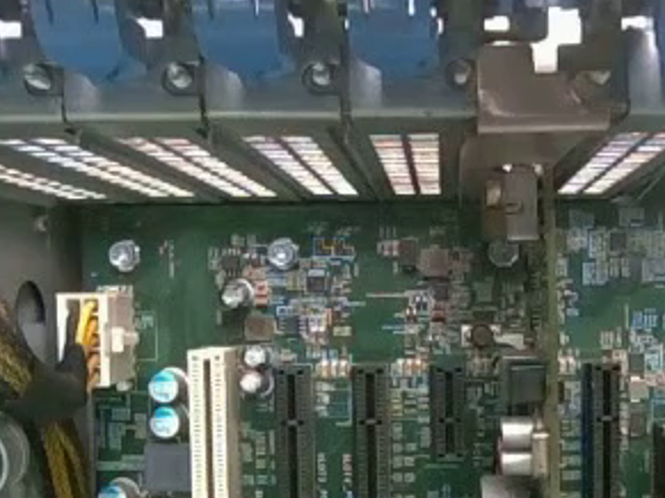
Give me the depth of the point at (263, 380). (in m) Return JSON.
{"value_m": 0.241}
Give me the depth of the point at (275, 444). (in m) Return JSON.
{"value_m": 0.242}
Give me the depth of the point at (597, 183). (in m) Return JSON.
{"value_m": 0.205}
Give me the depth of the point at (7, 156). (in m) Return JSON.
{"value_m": 0.172}
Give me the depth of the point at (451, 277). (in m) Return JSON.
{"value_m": 0.240}
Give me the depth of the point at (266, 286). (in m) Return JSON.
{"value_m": 0.247}
